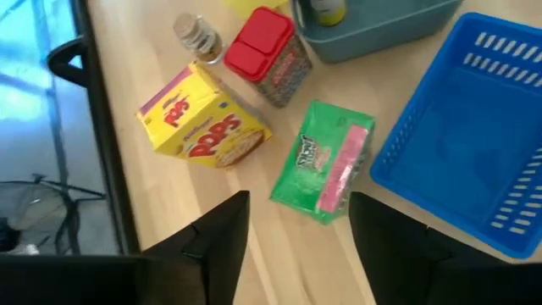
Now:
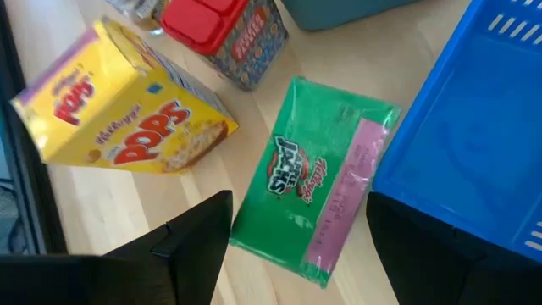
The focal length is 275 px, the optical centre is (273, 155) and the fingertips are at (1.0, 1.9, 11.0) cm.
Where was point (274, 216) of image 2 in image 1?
[299, 180]
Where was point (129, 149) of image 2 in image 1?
[199, 146]
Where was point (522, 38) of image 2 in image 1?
[488, 70]
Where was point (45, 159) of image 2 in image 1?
[154, 149]
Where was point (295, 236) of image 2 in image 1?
[310, 192]
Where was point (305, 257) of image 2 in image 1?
[317, 205]
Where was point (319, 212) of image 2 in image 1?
[325, 178]
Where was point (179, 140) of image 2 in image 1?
[231, 142]
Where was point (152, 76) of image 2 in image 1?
[223, 97]
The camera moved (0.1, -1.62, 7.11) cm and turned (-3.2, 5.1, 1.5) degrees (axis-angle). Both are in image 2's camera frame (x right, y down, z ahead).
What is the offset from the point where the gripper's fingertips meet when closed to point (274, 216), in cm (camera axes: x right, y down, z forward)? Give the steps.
Match in image 1: (299, 180)
Lens distortion: small
Without the rotation = (299, 180) rotated by (3.2, -5.1, -1.5) degrees = (275, 164)
Shift in y = 164 - 216 = -52 px
Pixels from centre = 164 - 155 = 9 px
Depth = (focal length · move down - pixels from centre · move ahead) / shift = (275 · (-1.62) - 9 · 7.11) / (-52) = (-445.5 - 63.99) / (-52) = -509.49 / (-52) = 9.8 cm
Right of the camera = (x - centre x) · depth / focal length = (274 - 273) · 9.8 / 275 = 0.0 cm
Down from the camera = (y - centre y) · depth / focal length = (216 - 155) · 9.8 / 275 = 2.2 cm
Offset = (right, down, depth) - fingertips = (0.0, 2.2, 9.8) - (1.0, 1.9, 11.0) = (-1.0, 0.3, -1.2) cm
Between the fingers? yes
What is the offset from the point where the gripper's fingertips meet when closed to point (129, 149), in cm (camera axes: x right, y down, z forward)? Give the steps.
Match in image 1: (199, 146)
Lens distortion: small
Without the rotation = (199, 146) rotated by (3.2, -5.1, -1.5) degrees = (171, 132)
Shift in x = 171 - 129 = 42 px
Pixels from centre = 171 - 273 = -102 px
Depth = (focal length · move right - pixels from centre · move ahead) / shift = (275 · 0.1 - (-102) · 7.11) / 42 = (27.5 - (-725.22)) / 42 = 752.72 / 42 = 17.9 cm
Right of the camera = (x - centre x) · depth / focal length = (129 - 273) · 17.9 / 275 = -9.4 cm
Down from the camera = (y - centre y) · depth / focal length = (149 - 155) · 17.9 / 275 = -0.4 cm
Offset = (right, down, depth) - fingertips = (-9.4, -0.4, 17.9) - (1.0, 1.9, 11.0) = (-10.4, -2.3, 6.9) cm
Between the fingers? no
